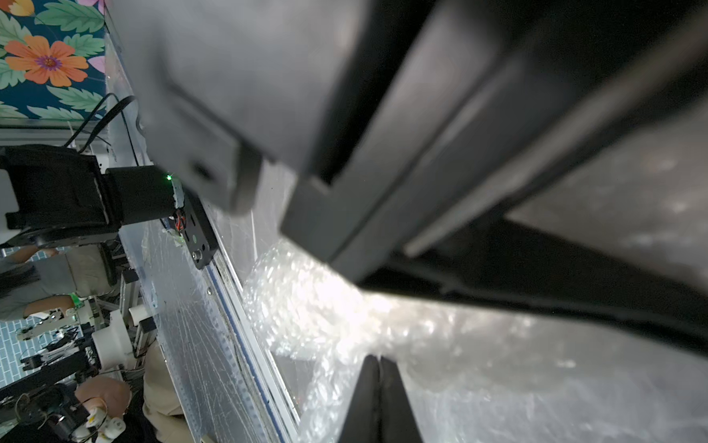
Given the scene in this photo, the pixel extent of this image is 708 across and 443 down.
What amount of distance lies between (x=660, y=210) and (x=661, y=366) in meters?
0.053

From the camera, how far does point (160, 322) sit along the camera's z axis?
633 millimetres

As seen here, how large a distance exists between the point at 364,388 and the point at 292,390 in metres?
0.241

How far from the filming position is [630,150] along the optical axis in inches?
3.31

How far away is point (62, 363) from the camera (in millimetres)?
724

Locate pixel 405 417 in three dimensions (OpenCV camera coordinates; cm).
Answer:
(1.4, 4.9, 7.2)

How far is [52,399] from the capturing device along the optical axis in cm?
56.8

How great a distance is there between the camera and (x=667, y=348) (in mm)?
88

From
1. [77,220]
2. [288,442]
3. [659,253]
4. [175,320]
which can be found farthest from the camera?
[175,320]

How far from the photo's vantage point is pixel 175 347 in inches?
23.12

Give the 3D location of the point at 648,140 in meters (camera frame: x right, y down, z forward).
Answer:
(0.096, -0.025, 0.081)

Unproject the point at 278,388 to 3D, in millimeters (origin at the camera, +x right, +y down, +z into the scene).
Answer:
(-81, 169, 303)

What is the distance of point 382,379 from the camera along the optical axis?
8.7 centimetres

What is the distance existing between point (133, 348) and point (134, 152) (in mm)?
562

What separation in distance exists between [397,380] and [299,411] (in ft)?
0.812

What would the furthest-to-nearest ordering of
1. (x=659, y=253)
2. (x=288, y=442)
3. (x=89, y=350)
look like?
1. (x=89, y=350)
2. (x=288, y=442)
3. (x=659, y=253)

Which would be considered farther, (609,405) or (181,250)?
(181,250)

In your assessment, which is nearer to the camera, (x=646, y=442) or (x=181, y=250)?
(x=646, y=442)

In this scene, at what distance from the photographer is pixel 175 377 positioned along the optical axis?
0.644 metres

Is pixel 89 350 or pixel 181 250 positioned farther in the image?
pixel 89 350

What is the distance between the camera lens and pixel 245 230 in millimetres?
285

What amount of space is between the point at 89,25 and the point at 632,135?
2.434 feet

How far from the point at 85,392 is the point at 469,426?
834 millimetres
